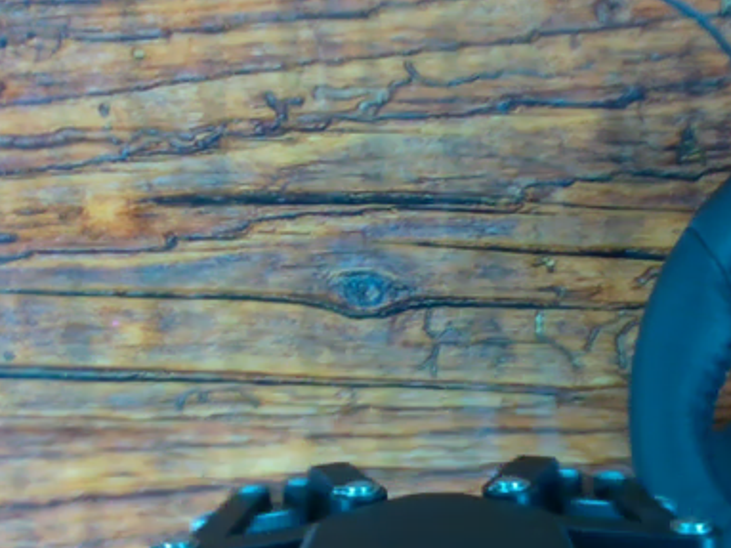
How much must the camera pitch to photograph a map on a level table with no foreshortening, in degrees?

11

